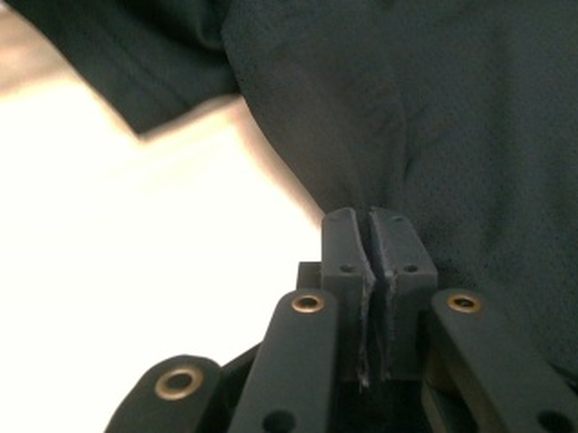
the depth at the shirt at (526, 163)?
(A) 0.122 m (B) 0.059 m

(A)

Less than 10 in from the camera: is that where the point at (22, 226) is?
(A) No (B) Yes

(B)

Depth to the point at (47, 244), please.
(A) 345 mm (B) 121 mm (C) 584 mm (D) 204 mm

(B)

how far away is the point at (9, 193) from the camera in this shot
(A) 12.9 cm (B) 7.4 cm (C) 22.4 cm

(A)

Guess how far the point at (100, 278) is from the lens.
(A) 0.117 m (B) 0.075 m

(A)

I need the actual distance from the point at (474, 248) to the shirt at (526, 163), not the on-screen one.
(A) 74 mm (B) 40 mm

(B)

